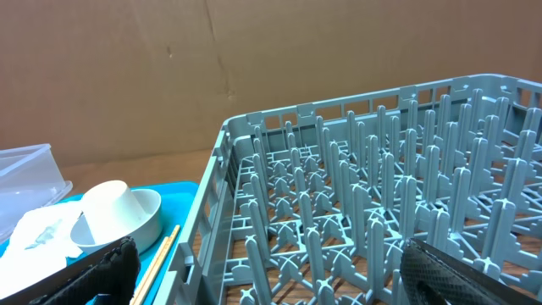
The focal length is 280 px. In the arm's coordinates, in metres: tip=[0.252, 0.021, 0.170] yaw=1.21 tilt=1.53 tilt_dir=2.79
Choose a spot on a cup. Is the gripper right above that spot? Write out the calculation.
Cup: pixel (113, 211)
Spot straight below the gripper: below the image
Offset right in the image: about -0.226 m
Offset up in the image: about 0.210 m
Image right, in the arm's axes = (cos(yaw), sin(yaw)) = (cos(1.21), sin(1.21)) = (0.353, 0.936)
Image up, in the arm's axes = (-sin(yaw), cos(yaw)) = (-0.936, 0.353)
Move = offset right * image right + offset up * image up = -0.226 * (0.353, 0.936) + 0.210 * (-0.936, 0.353) = (-0.276, -0.137) m
Target = tip + move = (0.252, 0.021) + (-0.276, -0.137) = (-0.024, -0.116) m
Distance to move = sqrt((-0.276)^2 + (-0.137)^2) = 0.308 m
Lined up (within 0.02 m)? 0.308 >= 0.02, so no
